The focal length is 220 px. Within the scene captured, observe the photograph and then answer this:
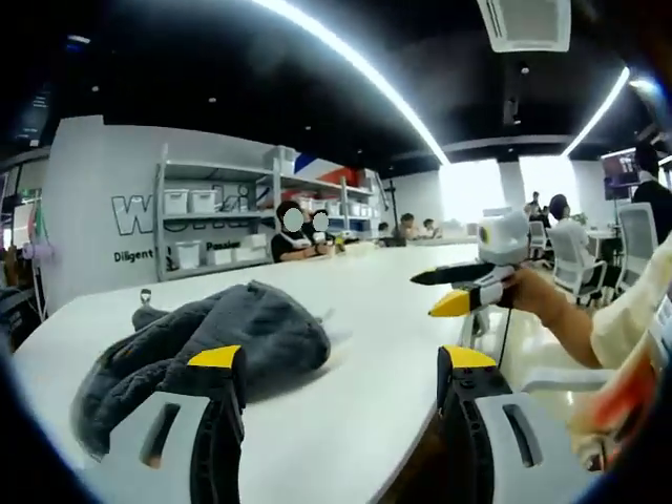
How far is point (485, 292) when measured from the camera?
218 millimetres

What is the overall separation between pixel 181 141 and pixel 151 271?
1.719 m

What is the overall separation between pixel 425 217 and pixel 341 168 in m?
2.636

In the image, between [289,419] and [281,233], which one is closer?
[289,419]

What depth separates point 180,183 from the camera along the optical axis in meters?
2.179

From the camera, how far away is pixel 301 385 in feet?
0.617

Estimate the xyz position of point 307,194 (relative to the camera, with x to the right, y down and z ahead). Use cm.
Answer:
(-59.6, -104.5, 399.9)

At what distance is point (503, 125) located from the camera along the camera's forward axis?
10.357 feet

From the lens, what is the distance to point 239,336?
0.195m

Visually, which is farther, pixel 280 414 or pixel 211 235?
pixel 211 235

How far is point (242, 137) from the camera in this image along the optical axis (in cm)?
290.4

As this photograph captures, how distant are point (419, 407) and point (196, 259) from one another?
8.226ft

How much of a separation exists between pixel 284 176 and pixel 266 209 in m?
0.651

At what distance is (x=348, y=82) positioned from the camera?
86.86 inches

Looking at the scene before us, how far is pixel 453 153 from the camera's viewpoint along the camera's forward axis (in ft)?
16.013

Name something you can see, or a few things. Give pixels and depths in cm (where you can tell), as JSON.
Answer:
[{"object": "grey towel", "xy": [200, 347]}, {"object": "white table", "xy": [369, 347], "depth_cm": 26.2}]

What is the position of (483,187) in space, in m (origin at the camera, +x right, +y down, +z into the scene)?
(3.747, -1.665, 4.753)

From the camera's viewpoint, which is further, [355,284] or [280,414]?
[355,284]
